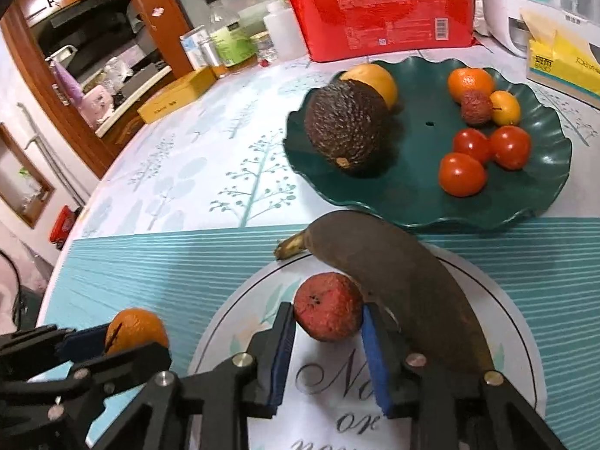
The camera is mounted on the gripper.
Trimming the image upward from its lower edge, which of the red lychee or the avocado is the first to be trimmed off? the red lychee
Turn the image a quarter turn anticlockwise: which of the red lychee or the avocado is then nearer the right-hand edge? the red lychee
